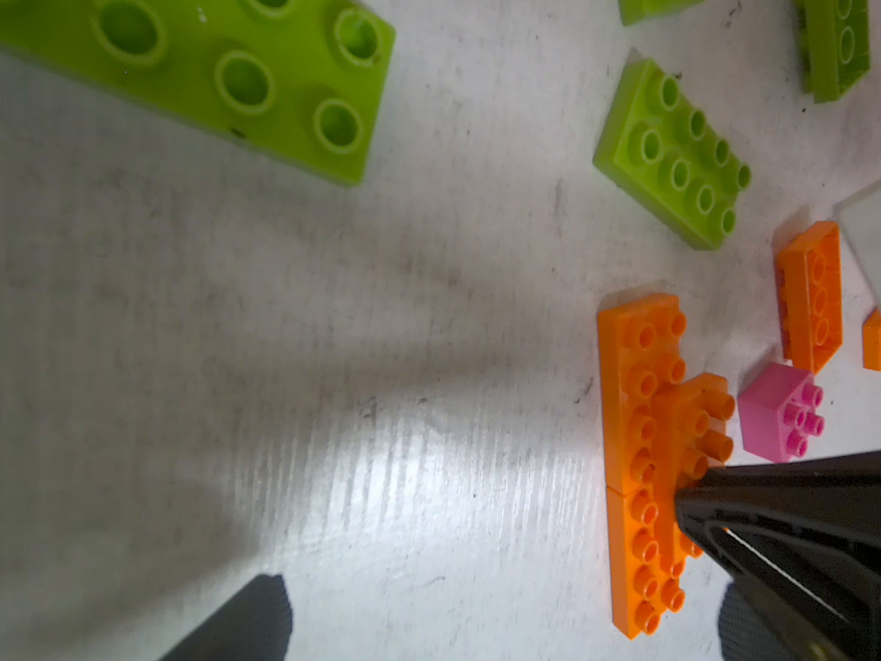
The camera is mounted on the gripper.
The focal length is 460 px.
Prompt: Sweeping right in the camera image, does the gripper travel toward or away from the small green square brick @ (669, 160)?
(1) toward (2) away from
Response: 1

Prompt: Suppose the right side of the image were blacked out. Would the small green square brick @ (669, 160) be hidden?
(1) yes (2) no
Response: 1

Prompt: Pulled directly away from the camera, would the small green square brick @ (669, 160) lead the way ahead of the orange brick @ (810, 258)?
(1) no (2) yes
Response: 1

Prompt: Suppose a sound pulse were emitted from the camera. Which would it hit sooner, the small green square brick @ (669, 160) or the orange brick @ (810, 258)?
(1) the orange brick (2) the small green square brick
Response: 2

